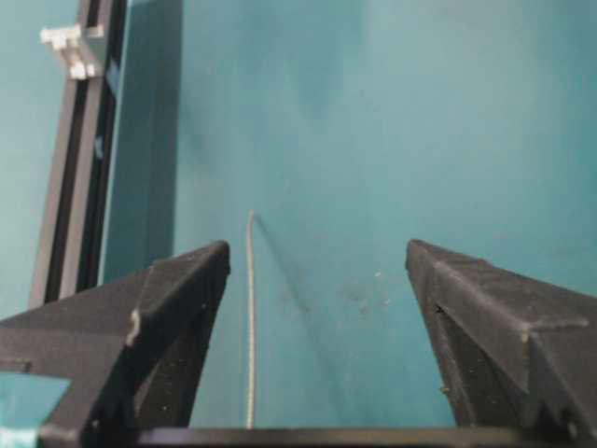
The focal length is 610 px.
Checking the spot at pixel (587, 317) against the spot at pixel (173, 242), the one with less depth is the spot at pixel (587, 317).
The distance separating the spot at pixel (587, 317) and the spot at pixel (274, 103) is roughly 259 millimetres.
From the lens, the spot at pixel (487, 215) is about 284 millimetres away.
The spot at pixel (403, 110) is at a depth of 317 millimetres.
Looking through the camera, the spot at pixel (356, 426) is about 245 millimetres away.
